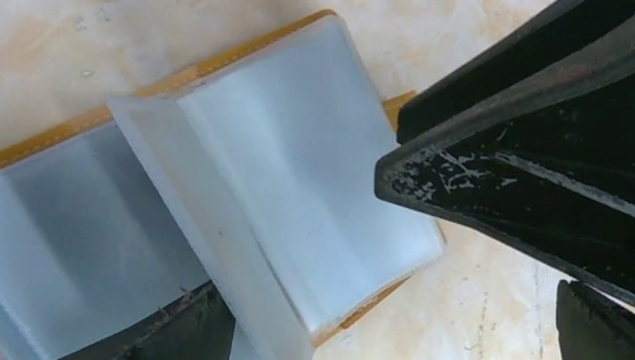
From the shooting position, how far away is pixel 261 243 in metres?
0.196

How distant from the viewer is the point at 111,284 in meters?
0.171

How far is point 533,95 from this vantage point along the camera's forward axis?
121 mm

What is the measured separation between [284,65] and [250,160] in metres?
0.034

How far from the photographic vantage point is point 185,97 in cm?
19.0

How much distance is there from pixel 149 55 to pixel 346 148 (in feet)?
0.231

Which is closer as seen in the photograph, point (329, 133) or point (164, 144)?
point (164, 144)

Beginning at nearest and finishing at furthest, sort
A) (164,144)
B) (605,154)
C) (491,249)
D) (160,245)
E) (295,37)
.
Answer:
(605,154)
(164,144)
(160,245)
(295,37)
(491,249)

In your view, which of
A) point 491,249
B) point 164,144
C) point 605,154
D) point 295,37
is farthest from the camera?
point 491,249

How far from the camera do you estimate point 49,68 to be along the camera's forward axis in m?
0.182

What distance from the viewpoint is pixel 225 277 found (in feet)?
0.455

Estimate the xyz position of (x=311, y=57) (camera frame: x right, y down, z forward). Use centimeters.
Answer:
(-0.1, -4.1, 20.2)

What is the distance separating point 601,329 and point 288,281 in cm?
11.2

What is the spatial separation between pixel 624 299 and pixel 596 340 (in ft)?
0.081

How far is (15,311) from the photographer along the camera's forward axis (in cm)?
15.9

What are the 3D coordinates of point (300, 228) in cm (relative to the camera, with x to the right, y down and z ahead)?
(-0.5, 1.7, 20.2)

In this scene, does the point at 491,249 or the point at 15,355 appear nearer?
the point at 15,355

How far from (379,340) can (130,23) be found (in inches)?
5.54

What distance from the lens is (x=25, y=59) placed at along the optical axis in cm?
17.9

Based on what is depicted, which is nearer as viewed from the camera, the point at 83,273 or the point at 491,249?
the point at 83,273

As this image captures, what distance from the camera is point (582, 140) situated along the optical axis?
4.97 inches

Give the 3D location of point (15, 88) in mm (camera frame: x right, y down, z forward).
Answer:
(-83, -25, 177)

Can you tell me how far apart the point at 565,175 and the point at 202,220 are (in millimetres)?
86
